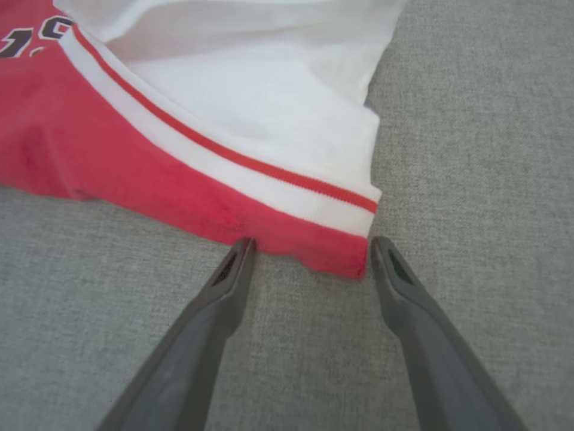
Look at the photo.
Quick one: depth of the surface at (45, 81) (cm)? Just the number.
12.7
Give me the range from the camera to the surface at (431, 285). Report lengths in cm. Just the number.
9.0
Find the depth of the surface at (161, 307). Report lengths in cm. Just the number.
10.3
